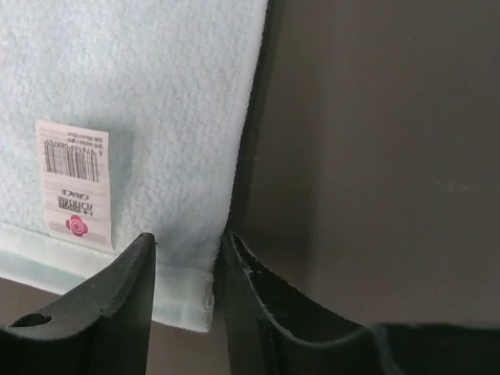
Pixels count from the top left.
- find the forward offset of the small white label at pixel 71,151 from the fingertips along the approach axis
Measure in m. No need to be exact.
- 0.03 m forward.
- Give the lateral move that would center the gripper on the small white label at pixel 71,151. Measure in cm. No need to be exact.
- 4 cm left to line up with the small white label at pixel 71,151.
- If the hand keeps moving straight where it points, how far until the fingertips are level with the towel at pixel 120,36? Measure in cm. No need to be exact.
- It's 6 cm.
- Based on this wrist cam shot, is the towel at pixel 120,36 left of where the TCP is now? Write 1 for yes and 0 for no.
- 1
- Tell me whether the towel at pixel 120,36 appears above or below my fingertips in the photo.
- In the photo, the towel at pixel 120,36 is above the fingertips.
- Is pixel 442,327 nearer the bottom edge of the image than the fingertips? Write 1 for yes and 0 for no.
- 1.
